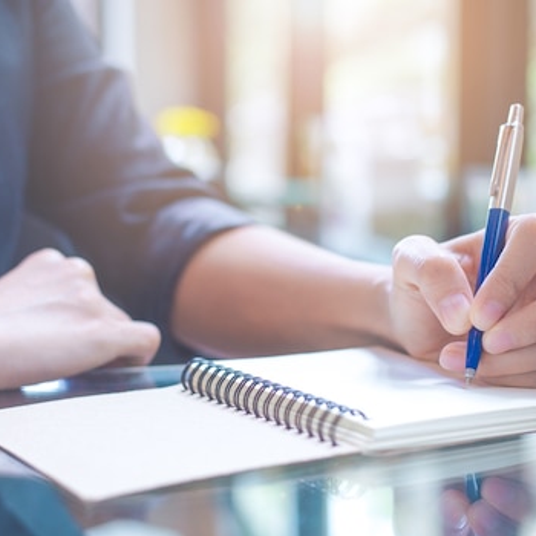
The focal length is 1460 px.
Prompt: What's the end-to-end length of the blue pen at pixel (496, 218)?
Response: 12.9 centimetres.

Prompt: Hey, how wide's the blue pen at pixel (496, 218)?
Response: 0.8 centimetres.

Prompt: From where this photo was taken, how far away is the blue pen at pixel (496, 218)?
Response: 67.6 centimetres.

